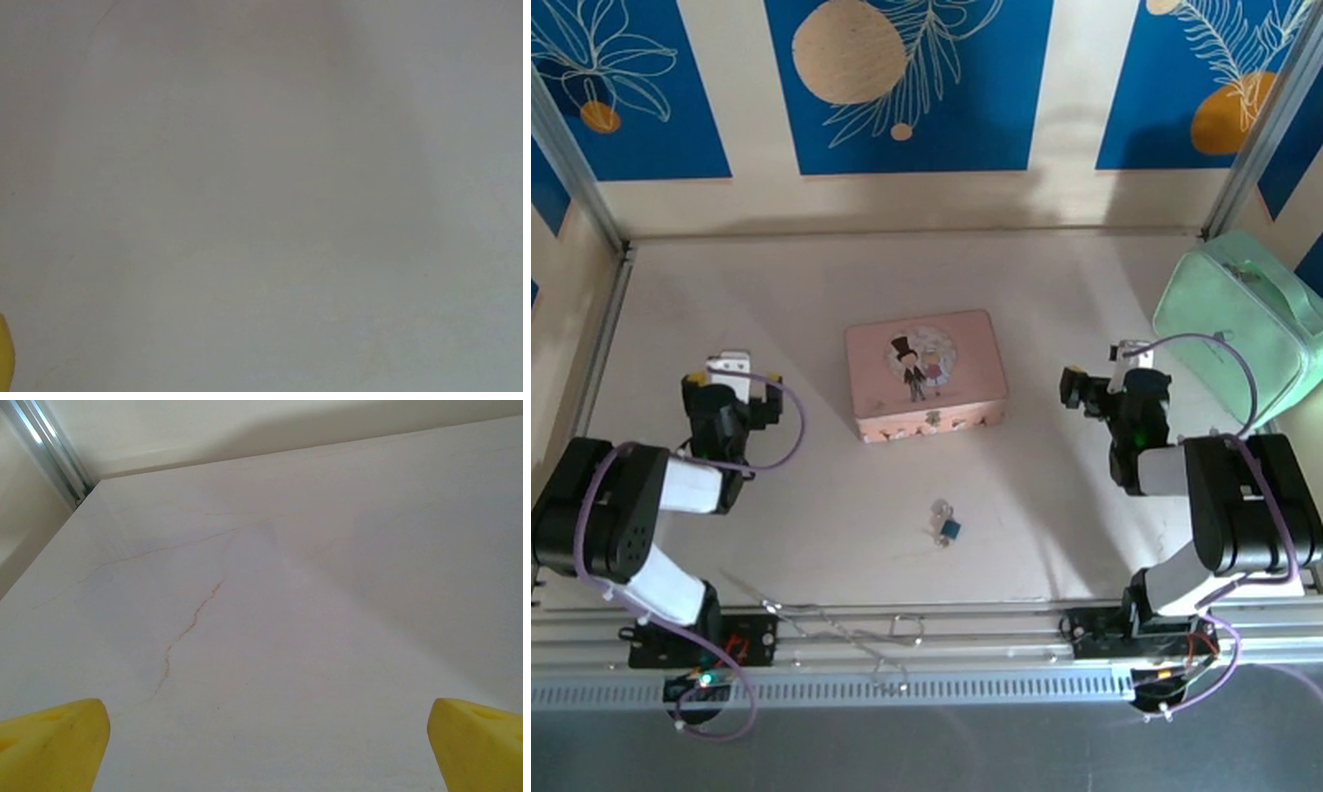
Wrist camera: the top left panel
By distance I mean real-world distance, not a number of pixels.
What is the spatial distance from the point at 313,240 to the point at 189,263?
4.1 centimetres

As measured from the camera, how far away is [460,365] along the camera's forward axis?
14.6 centimetres

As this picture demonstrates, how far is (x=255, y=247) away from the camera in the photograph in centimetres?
17.4

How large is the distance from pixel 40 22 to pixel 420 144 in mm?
198

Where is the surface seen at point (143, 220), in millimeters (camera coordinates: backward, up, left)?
(-187, -8, 41)

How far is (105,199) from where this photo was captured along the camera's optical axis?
0.636ft

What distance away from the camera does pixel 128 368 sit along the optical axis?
158 millimetres

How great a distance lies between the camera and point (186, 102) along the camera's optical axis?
216 millimetres

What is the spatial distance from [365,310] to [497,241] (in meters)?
0.046

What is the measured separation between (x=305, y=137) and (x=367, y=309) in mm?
69

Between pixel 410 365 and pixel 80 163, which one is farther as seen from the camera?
pixel 80 163

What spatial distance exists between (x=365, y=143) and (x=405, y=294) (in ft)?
0.191

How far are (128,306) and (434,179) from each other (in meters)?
0.108

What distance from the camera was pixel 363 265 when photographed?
16.5 centimetres

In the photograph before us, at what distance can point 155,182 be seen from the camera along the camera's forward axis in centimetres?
19.5

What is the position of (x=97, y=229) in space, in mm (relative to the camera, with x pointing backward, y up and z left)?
(-187, -12, 57)

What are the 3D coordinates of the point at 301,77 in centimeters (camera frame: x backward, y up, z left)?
(-21.5, 4.9, -1.6)

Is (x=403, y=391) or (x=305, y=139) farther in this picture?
(x=305, y=139)

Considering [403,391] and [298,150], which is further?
[298,150]

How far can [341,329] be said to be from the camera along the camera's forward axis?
15.6cm

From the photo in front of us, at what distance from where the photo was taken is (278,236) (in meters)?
0.175
